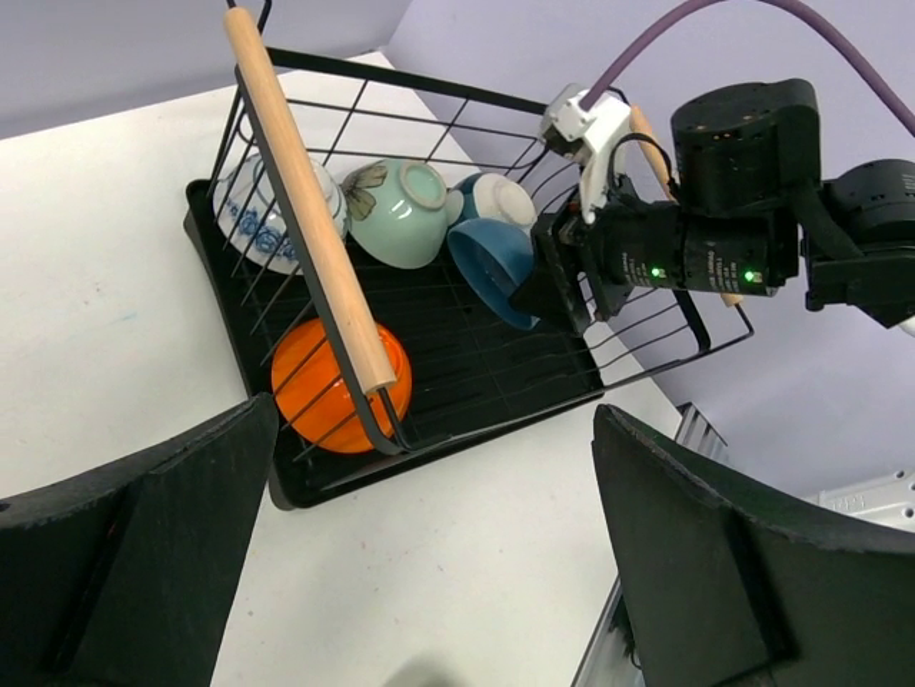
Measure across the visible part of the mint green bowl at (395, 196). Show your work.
True size: about 10.2 cm
Edges: (394, 159), (394, 266)
Apparent size = 266 - 159 = 107 px
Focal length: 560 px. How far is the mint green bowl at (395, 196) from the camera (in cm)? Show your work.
Depth = focal length * true size / apparent size = 560 * 10.2 / 107 = 53.4 cm
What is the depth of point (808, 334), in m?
0.72
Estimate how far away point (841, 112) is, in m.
0.58
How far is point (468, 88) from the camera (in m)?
0.52
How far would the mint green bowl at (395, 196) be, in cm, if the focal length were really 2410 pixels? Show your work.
Depth = focal length * true size / apparent size = 2410 * 10.2 / 107 = 229.7 cm
